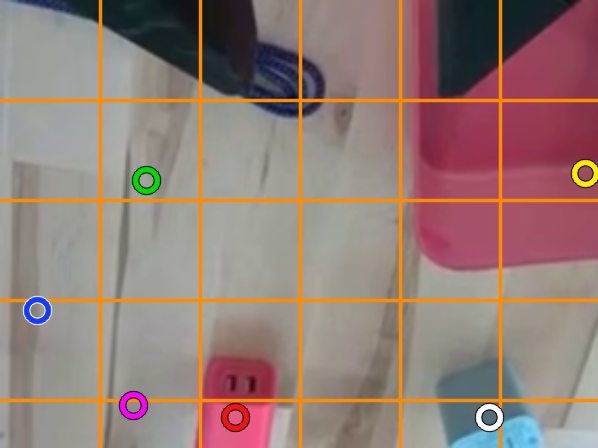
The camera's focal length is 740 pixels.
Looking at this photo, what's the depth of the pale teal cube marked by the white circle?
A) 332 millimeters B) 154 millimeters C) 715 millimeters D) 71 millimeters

A

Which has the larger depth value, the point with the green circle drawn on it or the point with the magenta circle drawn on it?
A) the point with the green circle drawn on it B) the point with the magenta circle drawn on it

B

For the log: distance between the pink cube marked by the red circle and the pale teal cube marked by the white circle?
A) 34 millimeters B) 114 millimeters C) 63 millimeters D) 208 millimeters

B

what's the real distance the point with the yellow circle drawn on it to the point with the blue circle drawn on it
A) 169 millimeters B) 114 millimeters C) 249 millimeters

C

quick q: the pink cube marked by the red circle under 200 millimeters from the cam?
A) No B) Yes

A

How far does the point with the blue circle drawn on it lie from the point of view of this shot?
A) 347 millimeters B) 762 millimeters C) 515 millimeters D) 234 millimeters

A

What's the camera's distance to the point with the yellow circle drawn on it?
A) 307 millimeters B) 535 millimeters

A

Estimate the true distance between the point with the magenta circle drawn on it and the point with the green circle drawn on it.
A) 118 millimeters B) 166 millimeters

A

